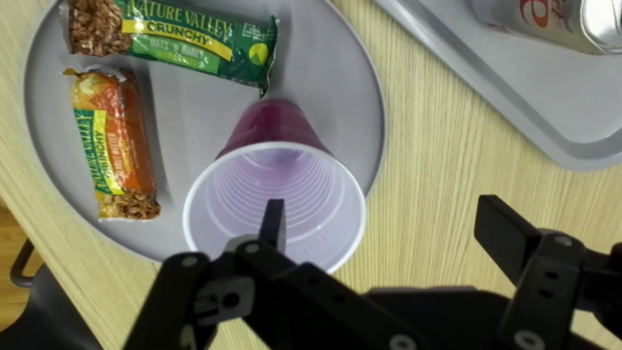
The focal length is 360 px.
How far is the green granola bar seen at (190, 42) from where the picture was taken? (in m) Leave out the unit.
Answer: 0.221
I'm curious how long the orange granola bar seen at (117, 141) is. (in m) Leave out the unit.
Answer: 0.116
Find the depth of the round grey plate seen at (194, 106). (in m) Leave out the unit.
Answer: 0.268
